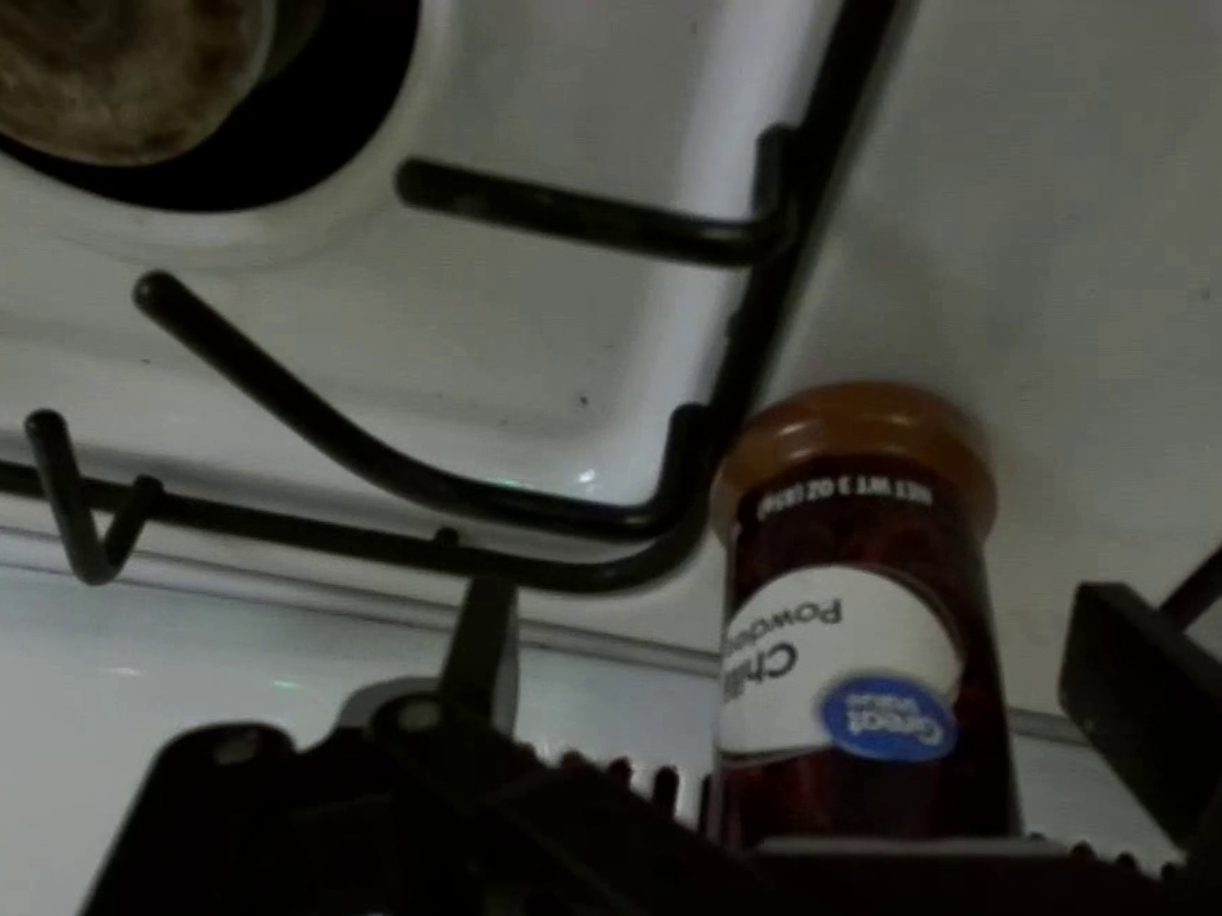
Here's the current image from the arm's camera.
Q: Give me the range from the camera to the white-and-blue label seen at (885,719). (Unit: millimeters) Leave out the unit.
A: 131
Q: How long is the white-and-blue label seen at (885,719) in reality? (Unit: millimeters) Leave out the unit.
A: 17
